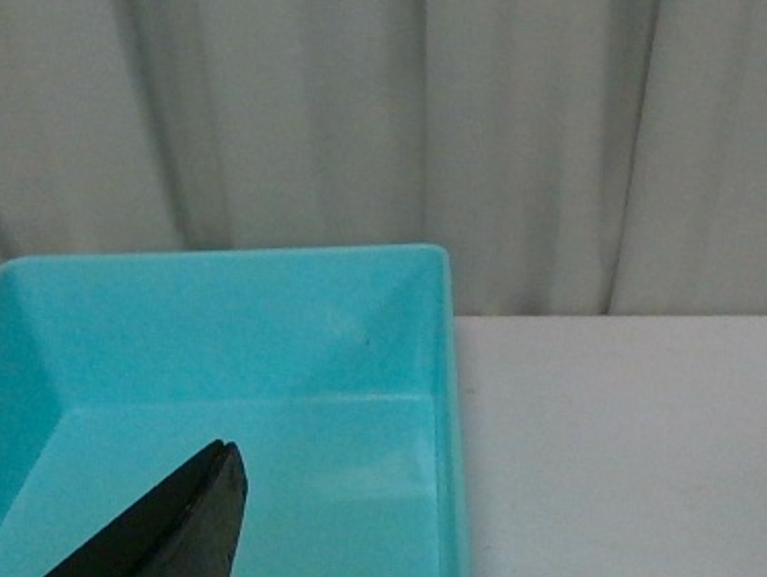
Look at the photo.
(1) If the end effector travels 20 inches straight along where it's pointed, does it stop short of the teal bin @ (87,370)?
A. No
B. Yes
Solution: A.
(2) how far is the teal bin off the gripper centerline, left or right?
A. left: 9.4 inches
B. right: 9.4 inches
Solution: A.
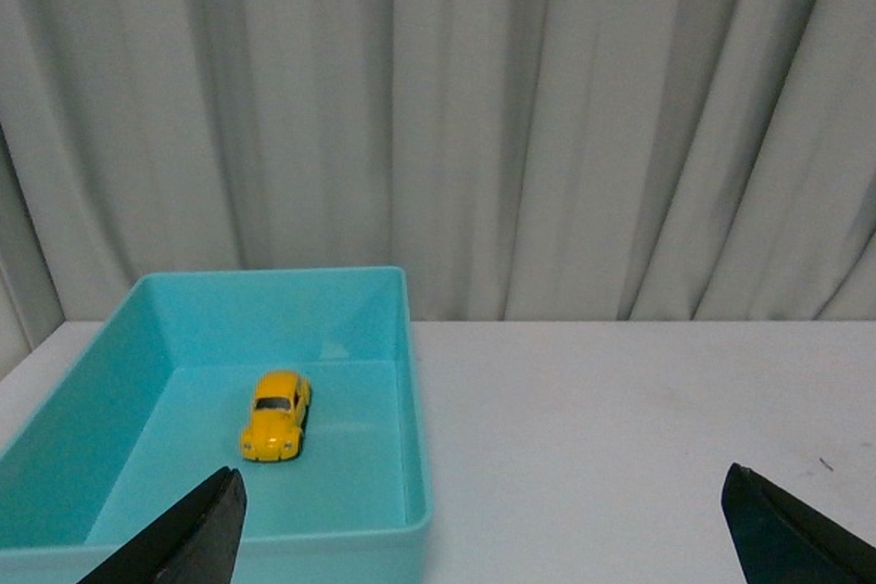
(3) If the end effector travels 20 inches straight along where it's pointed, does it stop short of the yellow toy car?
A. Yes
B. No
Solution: B.
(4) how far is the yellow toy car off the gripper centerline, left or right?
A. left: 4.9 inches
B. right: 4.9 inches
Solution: A.
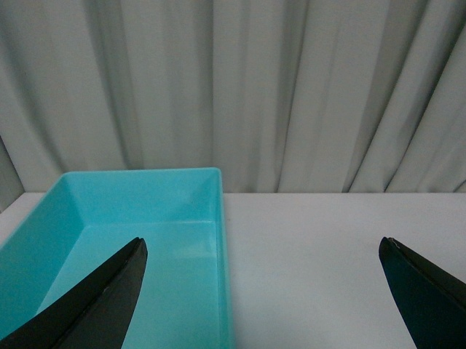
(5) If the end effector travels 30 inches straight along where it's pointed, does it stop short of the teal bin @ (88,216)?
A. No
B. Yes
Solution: A.
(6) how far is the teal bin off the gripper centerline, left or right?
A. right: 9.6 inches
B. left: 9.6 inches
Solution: B.
